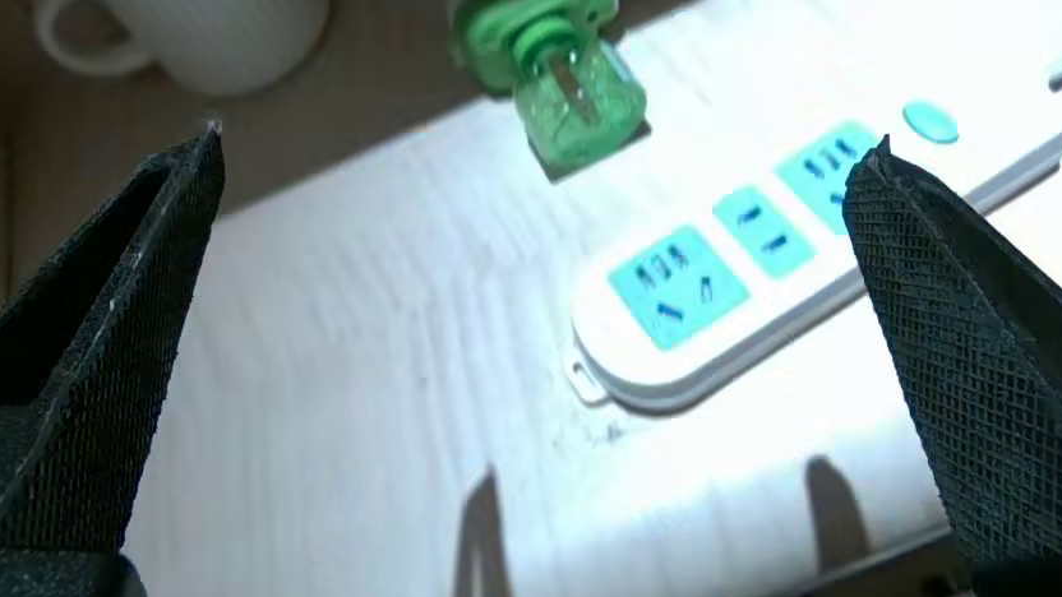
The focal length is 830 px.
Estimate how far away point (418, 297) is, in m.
0.322
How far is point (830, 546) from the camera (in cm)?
24.8
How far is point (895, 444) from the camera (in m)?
0.249
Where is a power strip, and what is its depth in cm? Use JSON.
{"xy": [725, 274], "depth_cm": 25.9}
